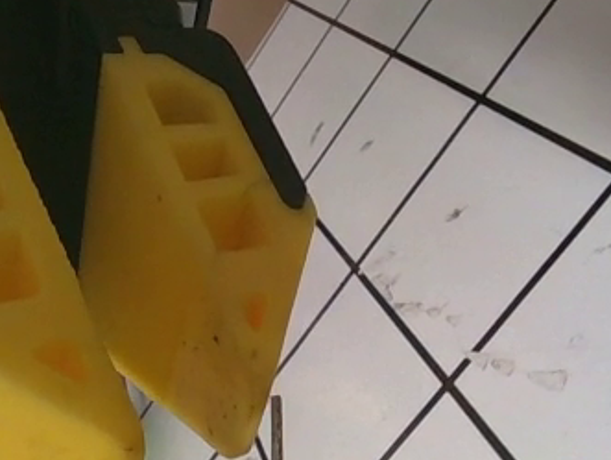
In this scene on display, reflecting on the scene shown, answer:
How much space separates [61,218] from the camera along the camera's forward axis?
138 mm

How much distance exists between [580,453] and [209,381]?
17.1 centimetres

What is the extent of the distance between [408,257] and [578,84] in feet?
0.331

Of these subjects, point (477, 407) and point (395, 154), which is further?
point (395, 154)

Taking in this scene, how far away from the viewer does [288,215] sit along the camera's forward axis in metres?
0.112

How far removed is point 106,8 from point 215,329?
5.9 cm

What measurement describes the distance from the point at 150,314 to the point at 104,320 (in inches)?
0.81

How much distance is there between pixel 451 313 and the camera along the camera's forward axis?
0.304 metres

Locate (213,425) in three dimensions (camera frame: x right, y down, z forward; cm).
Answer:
(-1.3, 2.8, 10.2)

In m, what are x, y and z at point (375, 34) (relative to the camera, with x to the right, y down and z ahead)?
(0.043, -0.120, 0.469)

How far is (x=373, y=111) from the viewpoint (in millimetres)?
428

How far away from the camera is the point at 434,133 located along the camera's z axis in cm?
37.1

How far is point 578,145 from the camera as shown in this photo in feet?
0.961

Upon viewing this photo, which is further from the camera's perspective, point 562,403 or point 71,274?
point 562,403

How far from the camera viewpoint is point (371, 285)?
0.355 metres

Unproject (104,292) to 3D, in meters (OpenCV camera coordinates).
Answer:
(-0.036, 0.011, 0.127)

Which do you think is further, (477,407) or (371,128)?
(371,128)

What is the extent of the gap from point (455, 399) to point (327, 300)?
11.3 cm

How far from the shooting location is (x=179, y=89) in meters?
0.119

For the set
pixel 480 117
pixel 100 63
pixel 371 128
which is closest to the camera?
pixel 100 63

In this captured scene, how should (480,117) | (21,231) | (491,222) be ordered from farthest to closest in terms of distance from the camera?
1. (480,117)
2. (491,222)
3. (21,231)

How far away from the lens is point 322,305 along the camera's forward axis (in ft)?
1.246

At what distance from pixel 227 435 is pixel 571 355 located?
7.20 inches
